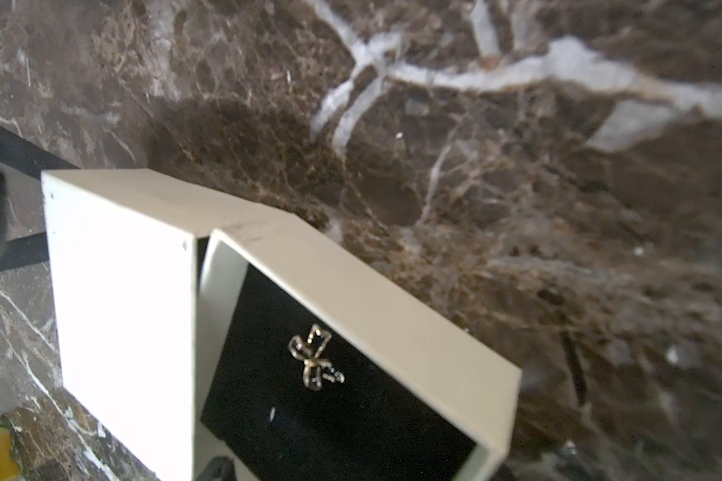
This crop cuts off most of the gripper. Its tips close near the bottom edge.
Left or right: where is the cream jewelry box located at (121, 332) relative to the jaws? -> left
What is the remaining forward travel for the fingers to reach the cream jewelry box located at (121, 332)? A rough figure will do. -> 3 cm
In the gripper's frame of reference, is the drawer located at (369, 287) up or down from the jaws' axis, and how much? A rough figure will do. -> up by 4 cm
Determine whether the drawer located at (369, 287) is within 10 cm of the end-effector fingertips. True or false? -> true
